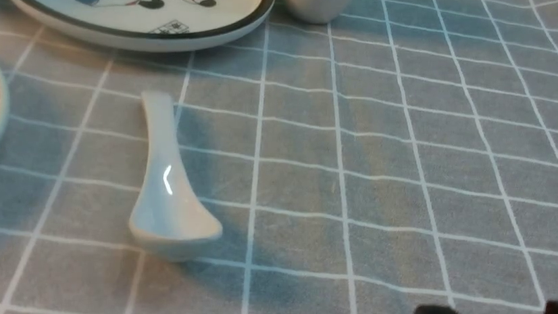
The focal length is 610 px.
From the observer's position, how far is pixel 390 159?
0.36 m

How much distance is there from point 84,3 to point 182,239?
0.24 metres

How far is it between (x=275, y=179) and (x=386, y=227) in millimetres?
64

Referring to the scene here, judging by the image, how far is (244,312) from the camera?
0.26 meters

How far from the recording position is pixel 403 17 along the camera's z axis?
0.50 metres

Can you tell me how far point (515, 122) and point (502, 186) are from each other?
73 millimetres

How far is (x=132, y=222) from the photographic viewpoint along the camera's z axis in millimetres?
256

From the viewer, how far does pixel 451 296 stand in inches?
11.28

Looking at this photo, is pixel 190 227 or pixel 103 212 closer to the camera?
pixel 190 227

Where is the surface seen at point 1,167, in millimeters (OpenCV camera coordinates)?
(-134, 5, 297)

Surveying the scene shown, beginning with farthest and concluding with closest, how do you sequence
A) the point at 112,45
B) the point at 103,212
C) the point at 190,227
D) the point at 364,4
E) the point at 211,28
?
the point at 364,4 → the point at 211,28 → the point at 112,45 → the point at 103,212 → the point at 190,227

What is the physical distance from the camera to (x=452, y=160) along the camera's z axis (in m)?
0.37

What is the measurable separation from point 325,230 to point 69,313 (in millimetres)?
127

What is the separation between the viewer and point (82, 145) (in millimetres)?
320

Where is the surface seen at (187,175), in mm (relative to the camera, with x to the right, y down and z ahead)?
(-47, 10, 317)

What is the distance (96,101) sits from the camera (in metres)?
0.35

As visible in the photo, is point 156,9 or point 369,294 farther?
point 156,9

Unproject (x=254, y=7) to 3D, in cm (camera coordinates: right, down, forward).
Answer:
(-1.7, -10.3, 43.0)

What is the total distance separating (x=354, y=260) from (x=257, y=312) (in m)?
0.06

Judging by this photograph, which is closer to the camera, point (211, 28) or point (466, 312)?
point (466, 312)

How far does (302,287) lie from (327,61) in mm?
201

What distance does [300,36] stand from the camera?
1.474ft

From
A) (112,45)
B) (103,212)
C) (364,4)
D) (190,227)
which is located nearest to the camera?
(190,227)
